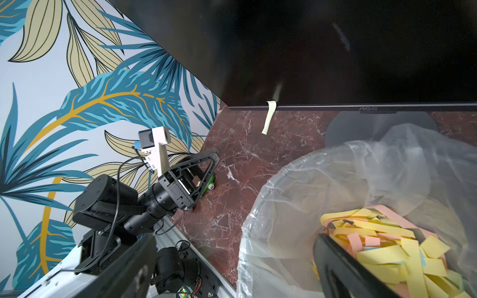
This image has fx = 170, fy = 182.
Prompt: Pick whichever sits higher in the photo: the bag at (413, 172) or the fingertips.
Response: the bag at (413, 172)

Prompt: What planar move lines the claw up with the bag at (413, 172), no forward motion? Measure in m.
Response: 0.152 meters right, 0.006 meters up

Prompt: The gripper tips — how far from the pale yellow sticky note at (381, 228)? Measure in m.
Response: ~0.316 meters

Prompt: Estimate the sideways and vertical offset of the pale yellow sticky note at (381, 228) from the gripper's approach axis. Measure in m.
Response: 0.244 meters right, 0.151 meters down

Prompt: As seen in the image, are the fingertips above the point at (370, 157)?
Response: no

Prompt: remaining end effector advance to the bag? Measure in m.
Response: ~0.057 meters

